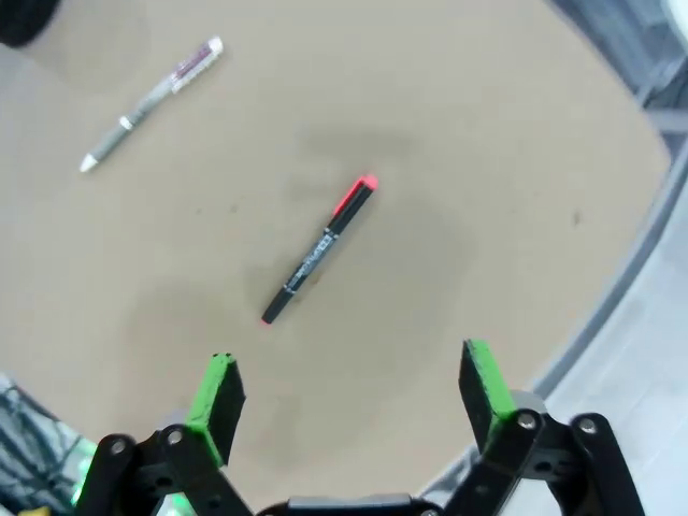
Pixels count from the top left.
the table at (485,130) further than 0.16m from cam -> Yes
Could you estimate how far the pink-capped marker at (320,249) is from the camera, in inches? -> Roughly 10.9in from the viewpoint.
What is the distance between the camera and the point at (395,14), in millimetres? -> The camera is 246mm from the point at (395,14).
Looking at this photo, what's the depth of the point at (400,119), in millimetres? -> The depth is 266mm.
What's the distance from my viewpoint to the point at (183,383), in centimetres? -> Around 30.3cm.
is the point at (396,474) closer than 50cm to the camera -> Yes
